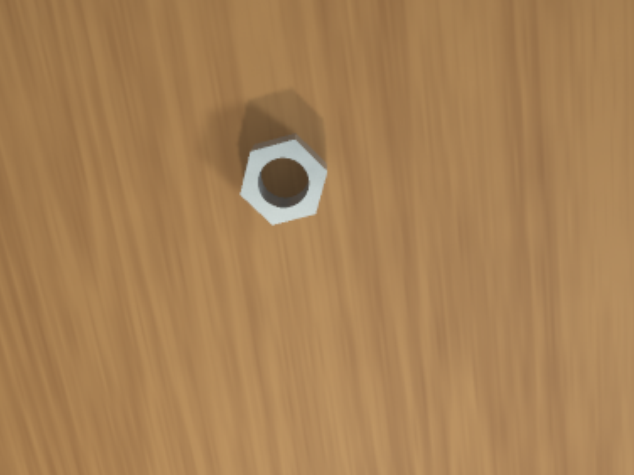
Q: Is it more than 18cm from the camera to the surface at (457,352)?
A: yes
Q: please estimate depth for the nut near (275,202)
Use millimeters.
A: Roughly 262mm from the viewpoint.
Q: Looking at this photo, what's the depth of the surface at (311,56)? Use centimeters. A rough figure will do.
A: 25cm, roughly.
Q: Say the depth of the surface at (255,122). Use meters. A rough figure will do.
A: Its depth is about 0.26m.
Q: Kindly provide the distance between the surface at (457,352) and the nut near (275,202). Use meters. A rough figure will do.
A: Close to 0.11m.
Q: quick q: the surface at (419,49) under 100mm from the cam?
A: no
